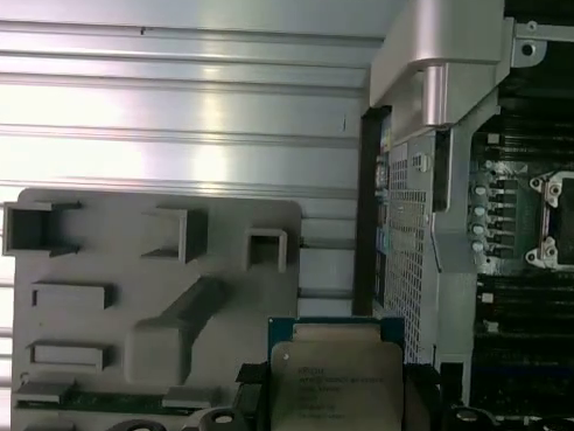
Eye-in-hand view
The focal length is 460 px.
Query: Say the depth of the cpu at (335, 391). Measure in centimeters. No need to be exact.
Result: 14
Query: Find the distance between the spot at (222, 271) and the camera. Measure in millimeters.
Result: 361
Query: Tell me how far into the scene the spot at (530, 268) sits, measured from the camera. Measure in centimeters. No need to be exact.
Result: 34
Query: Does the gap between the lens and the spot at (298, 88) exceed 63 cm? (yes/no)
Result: no
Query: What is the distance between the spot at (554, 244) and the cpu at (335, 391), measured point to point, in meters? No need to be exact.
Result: 0.27
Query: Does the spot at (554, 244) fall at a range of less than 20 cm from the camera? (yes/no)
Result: no
